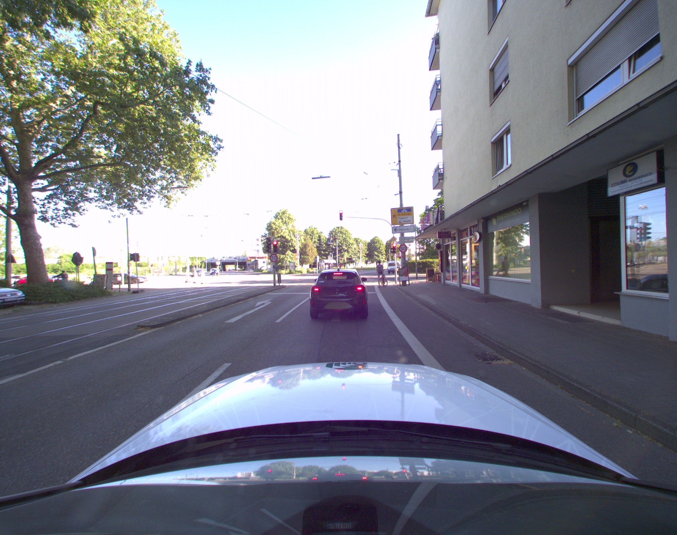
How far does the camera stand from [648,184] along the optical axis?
13.9 ft

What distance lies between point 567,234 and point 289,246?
56.8m

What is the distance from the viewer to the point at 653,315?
4386 millimetres

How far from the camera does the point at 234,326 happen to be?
6519 mm

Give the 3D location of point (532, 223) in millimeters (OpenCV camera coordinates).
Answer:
(5432, -1213, 7279)

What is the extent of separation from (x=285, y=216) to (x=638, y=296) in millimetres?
58598

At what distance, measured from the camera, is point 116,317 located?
8.24 meters

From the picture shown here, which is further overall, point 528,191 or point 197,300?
point 197,300

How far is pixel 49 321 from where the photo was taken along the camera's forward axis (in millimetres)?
7879

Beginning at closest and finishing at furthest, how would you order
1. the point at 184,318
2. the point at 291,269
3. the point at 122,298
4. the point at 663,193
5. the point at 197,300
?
the point at 663,193 < the point at 184,318 < the point at 197,300 < the point at 122,298 < the point at 291,269

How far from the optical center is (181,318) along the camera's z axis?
24.0 feet

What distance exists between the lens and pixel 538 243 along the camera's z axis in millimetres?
7105

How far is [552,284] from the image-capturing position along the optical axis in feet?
23.0

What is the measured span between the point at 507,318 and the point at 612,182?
10.9 ft

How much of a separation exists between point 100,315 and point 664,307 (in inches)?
561

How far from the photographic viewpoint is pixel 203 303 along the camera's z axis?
35.2 ft

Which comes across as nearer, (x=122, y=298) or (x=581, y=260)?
(x=581, y=260)

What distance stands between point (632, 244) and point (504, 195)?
297 cm

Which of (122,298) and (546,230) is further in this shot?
(122,298)

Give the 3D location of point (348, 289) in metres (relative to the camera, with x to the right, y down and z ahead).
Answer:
(0.15, 0.64, 7.12)

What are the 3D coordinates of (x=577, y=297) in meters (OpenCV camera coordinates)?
(6.42, 0.86, 6.95)

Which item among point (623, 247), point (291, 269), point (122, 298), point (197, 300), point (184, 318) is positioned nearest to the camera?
point (623, 247)

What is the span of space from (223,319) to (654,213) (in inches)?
379
